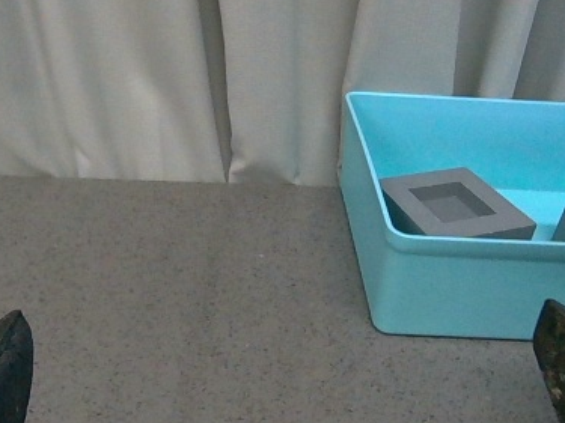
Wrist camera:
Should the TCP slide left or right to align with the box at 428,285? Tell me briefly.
right

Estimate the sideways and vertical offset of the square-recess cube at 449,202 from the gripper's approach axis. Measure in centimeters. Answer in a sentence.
The gripper should go 17.7cm right and 16.8cm down.

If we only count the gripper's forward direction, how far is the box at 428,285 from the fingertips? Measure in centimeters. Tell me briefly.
26.4cm along the approach axis.

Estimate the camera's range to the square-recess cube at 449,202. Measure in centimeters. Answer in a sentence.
The depth is 48.7cm.

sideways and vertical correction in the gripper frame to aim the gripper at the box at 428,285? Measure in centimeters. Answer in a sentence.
Move 13.8cm right and 18.9cm down.

